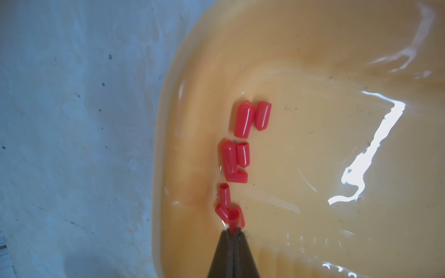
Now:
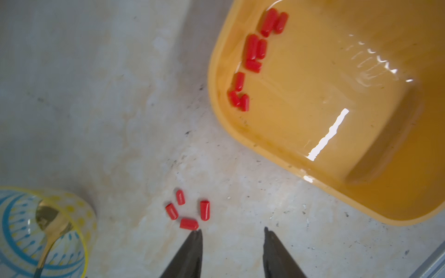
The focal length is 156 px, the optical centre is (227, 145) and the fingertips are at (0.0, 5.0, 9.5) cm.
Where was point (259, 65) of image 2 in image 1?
[244, 176]
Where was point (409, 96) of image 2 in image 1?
out of view
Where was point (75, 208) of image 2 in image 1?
out of view
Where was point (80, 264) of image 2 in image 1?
out of view
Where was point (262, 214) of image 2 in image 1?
out of view
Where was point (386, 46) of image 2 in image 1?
out of view
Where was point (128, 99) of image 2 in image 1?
[128, 217]
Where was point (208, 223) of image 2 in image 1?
out of view
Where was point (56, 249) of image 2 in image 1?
out of view
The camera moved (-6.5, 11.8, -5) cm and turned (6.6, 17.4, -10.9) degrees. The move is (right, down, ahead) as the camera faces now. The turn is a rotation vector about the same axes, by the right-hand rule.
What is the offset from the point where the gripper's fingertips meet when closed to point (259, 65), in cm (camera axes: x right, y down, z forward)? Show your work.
Match in image 1: (244, 176)
Lens distortion: small
Without the rotation = (244, 176) rotated by (-6.6, -17.4, 10.9) degrees = (188, 194)
Parallax in y = 194 - 65 = 129 px
Pixels from centre = 194 - 145 = 49 px
Depth = (focal length * move down - pixels from centre * move ahead) / parallax = (156 * 11.8 - 49 * (-5)) / 129 = (1840.8 - (-245)) / 129 = 2085.8 / 129 = 16.2 cm
Right of the camera ~ 3.4 cm
Down from the camera ~ -7.8 cm
From the fingertips = (right, down, depth) - fingertips = (3.4, -7.8, 16.2) - (0.0, 5.0, 9.5) = (3.4, -12.8, 6.7) cm
Between the fingers? no
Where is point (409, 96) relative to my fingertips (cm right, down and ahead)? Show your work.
Match in image 1: out of view, so can't triangulate
Estimated depth ~ 18.5 cm
Right of the camera ~ 21.8 cm
Down from the camera ~ -5.6 cm
From the fingertips = (right, down, depth) - fingertips = (21.8, -5.6, 18.5) - (0.0, 5.0, 9.5) = (21.8, -10.6, 9.0) cm
Between the fingers? no
